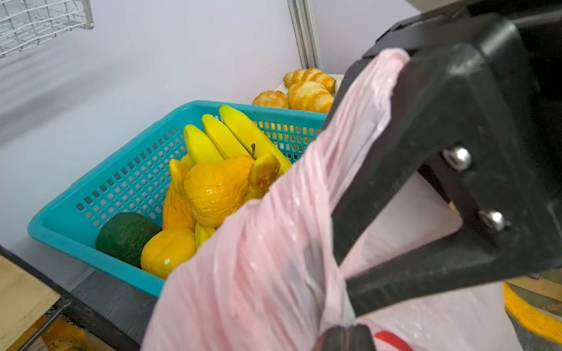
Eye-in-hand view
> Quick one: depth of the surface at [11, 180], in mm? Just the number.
430
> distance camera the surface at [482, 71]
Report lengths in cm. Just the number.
6.3
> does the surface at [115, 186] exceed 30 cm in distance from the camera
yep
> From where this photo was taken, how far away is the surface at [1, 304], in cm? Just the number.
22.7
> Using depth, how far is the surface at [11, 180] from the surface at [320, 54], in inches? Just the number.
23.1
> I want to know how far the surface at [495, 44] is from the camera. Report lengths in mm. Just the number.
63
